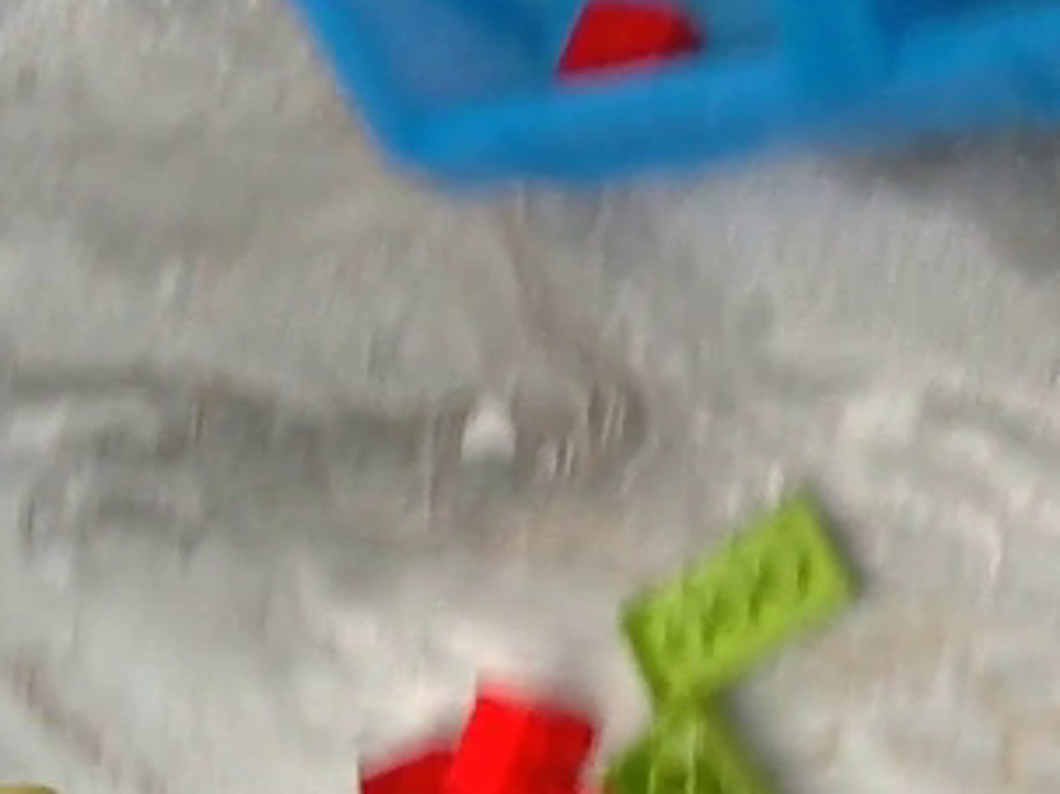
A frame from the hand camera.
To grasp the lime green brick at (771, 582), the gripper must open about 3.1 centimeters.
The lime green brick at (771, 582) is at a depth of 36.4 centimeters.
